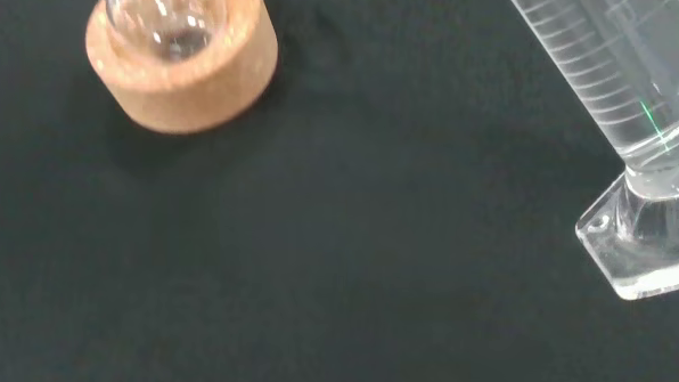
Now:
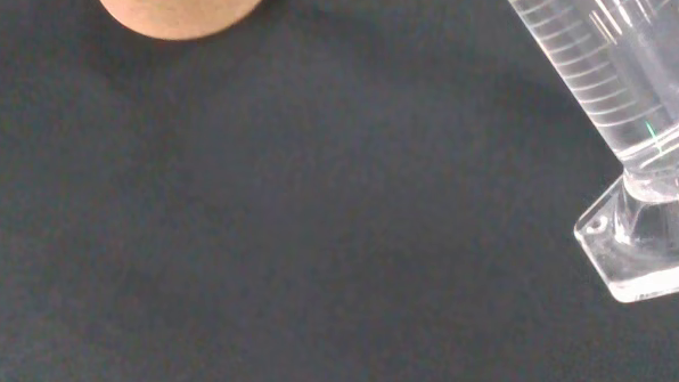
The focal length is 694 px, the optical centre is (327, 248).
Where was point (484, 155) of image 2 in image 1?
[482, 202]
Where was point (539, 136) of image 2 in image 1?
[533, 179]
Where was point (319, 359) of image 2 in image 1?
out of view
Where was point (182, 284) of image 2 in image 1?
[201, 352]
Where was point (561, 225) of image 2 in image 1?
[564, 259]
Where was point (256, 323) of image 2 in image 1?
out of view
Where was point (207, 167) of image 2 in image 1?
[221, 240]
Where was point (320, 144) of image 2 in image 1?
[325, 209]
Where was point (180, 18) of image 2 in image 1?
[189, 112]
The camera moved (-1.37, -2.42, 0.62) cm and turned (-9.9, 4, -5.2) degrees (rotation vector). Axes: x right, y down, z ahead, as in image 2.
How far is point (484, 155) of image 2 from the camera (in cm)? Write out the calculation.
In image 1: (482, 202)
Lens distortion: small
With the camera's turn undone = (482, 202) rotated by (9.9, -4, 5.2) degrees = (444, 93)
Shift in y = 93 - 155 = -62 px
Pixels from centre = 93 - 248 = -155 px
Depth = (focal length · move down - pixels from centre · move ahead) / shift = (694 · (-2.42) - (-155) · 0.62) / (-62) = (-1679.48 - (-96.1)) / (-62) = -1583.38 / (-62) = 25.5 cm
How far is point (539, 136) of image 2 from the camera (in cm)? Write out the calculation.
In image 1: (533, 179)
Lens distortion: small
With the camera's turn undone = (533, 179) rotated by (9.9, -4, 5.2) degrees = (498, 74)
Shift in y = 74 - 136 = -62 px
Pixels from centre = 74 - 248 = -174 px
Depth = (focal length · move down - pixels from centre · move ahead) / shift = (694 · (-2.42) - (-174) · 0.62) / (-62) = (-1679.48 - (-107.88)) / (-62) = -1571.6 / (-62) = 25.3 cm
